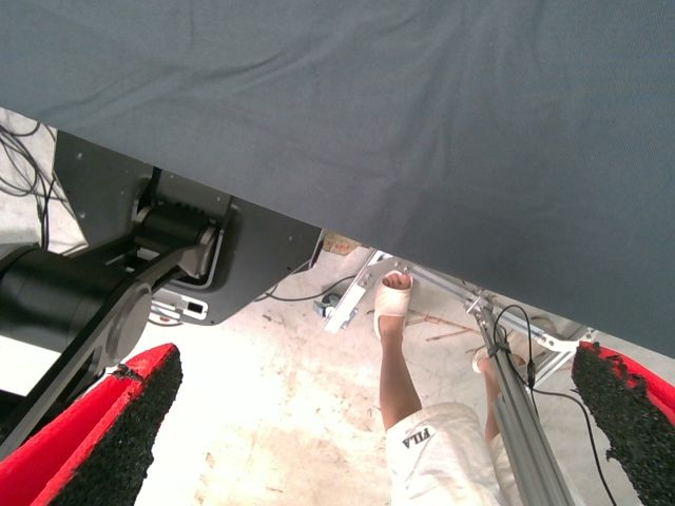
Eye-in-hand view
Estimate the true distance between the spot at pixel [458, 60] and the spot at pixel [57, 25]. I need it in cm. Round it. Answer in a sentence.
It comes to 23 cm.

How far away does the spot at pixel [633, 304] sit from the point where this was shot in cm? Round it. Tell me briefly.
Roughly 29 cm.

Need depth of the spot at pixel [363, 182] from the camera. I need it in cm. Round it. Tell me briefly.
26 cm from the camera.

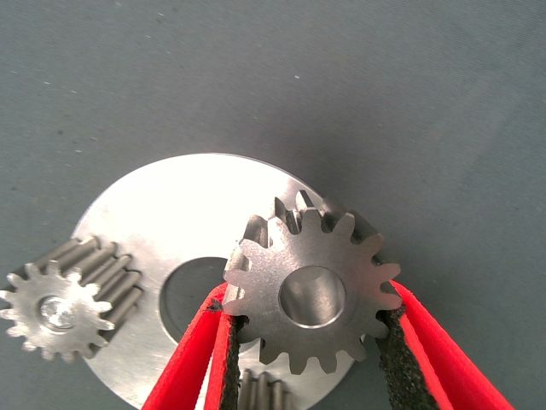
Estimate the true distance between the spot at pixel [526, 62] and the spot at pixel [361, 333]. I need it in cm. Round it. Answer in a sentence.
It comes to 13 cm.

How far away does the spot at pixel [144, 224] sit from the point where this was shot in cm? Round it. Tell me briefly.
Roughly 14 cm.

Need depth of the spot at pixel [334, 66] from the camera. I need it in cm. Round it. Tell me briefly.
13 cm from the camera.

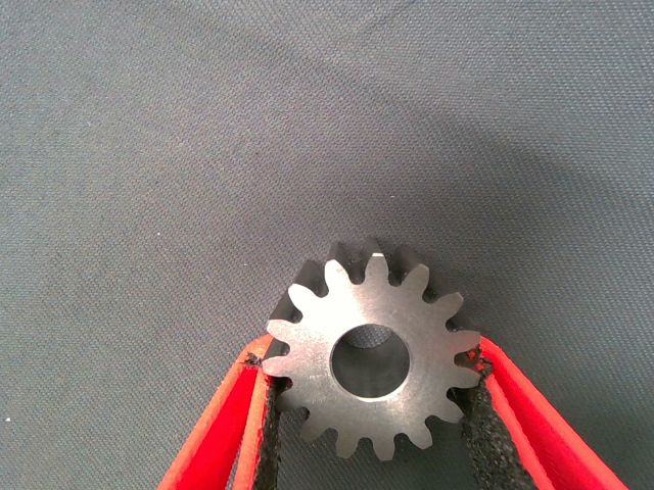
Estimate the true distance between the spot at pixel [57, 442] and the spot at pixel [558, 208]. I need it in cm. Round it. Answer in a sentence.
It comes to 15 cm.

How far away does the spot at pixel [556, 247] sit from the point where this was shot in cm? Round it. Tell me briefly.
Roughly 10 cm.

Need depth of the spot at pixel [102, 100] from the camera. I need it in cm. Round it. Tell me briefly.
10 cm from the camera.

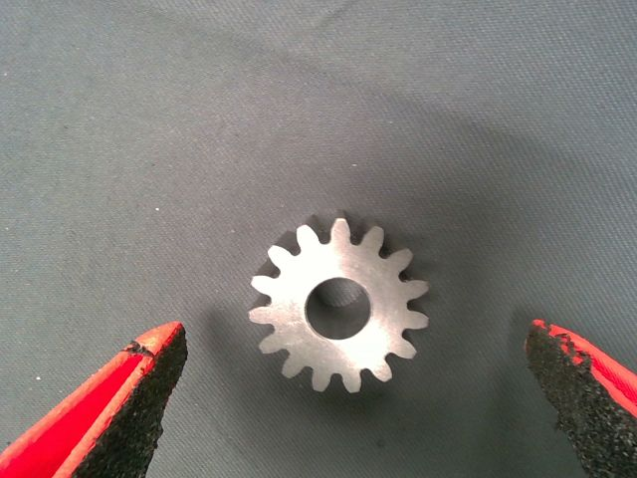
Estimate the true distance between the spot at pixel [250, 119] and the spot at pixel [594, 211]. I need it in cm. Round it. Answer in a sentence.
It comes to 11 cm.

How far away does the spot at pixel [388, 27] sit from the point where this was shot in cm? Round it. Tell me briefly.
Roughly 11 cm.

Need depth of the spot at pixel [250, 119] from the camera. I need it in cm. Round it. Tell me briefly.
11 cm from the camera.

